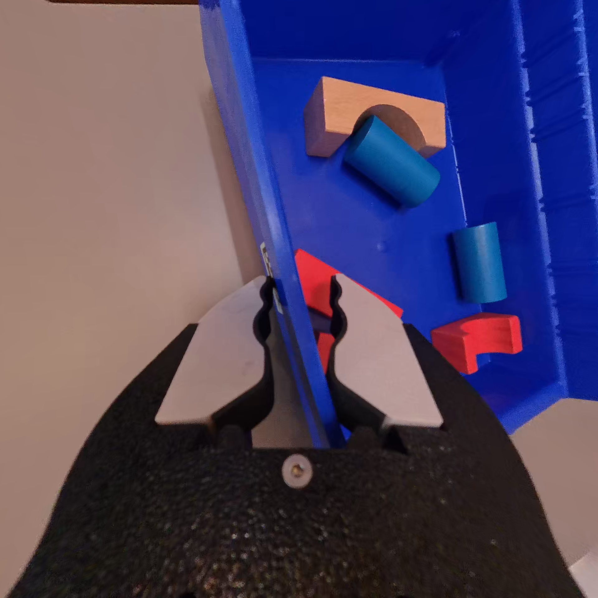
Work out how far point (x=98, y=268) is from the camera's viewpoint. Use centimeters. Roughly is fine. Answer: Estimated at 15 cm.
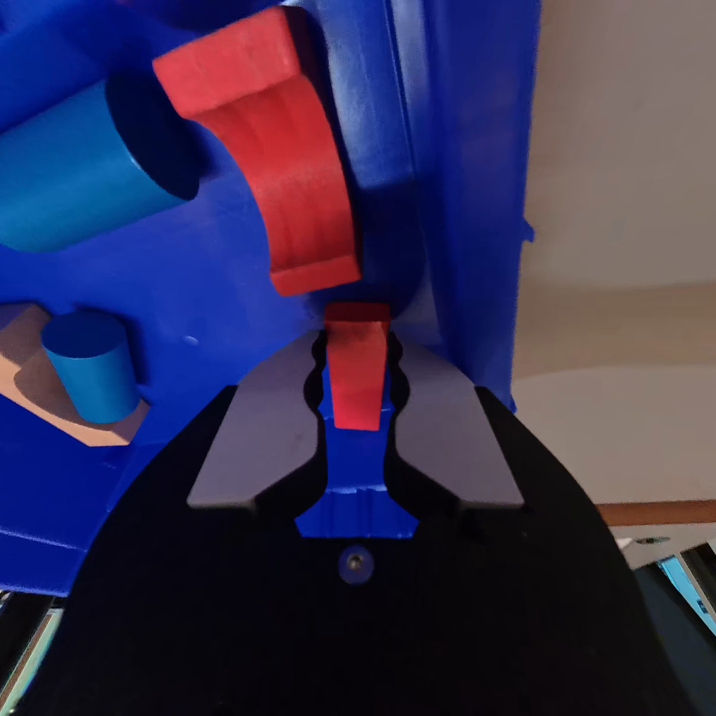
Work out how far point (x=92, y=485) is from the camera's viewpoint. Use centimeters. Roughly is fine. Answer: Estimated at 22 cm.
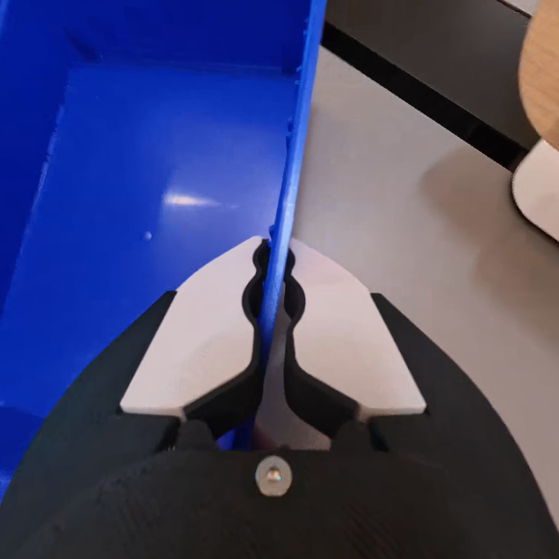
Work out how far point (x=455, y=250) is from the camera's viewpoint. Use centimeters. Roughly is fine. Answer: Estimated at 21 cm.
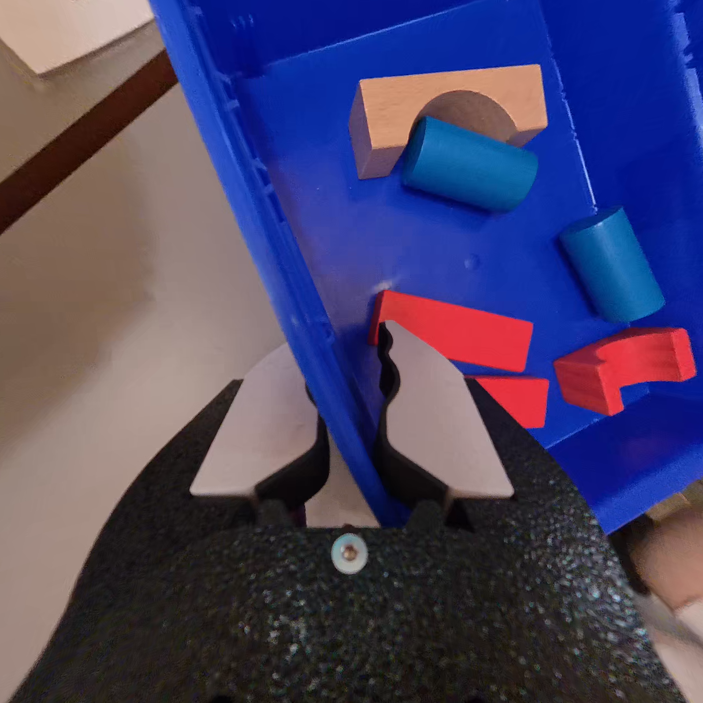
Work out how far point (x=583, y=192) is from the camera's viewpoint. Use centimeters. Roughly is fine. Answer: Estimated at 18 cm.
